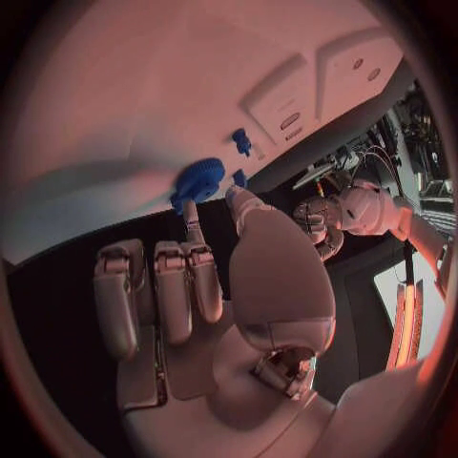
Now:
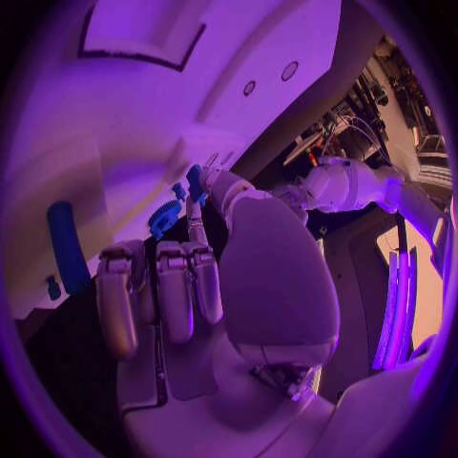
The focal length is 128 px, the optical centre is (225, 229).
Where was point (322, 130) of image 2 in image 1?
[334, 162]
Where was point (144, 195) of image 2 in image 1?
[212, 104]
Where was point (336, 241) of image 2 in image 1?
[332, 275]
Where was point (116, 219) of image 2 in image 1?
[151, 114]
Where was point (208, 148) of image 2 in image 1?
[299, 101]
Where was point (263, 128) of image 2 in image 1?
[322, 124]
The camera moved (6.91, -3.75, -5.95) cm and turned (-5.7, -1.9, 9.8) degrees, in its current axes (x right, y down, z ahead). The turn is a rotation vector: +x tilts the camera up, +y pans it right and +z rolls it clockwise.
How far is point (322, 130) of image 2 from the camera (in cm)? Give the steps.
In image 1: (334, 162)
Lens distortion: too large to triangulate
Estimated depth ≈ 98.7 cm
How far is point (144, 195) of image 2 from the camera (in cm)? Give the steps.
In image 1: (212, 104)
Lens distortion: too large to triangulate
Estimated depth ≈ 11.9 cm
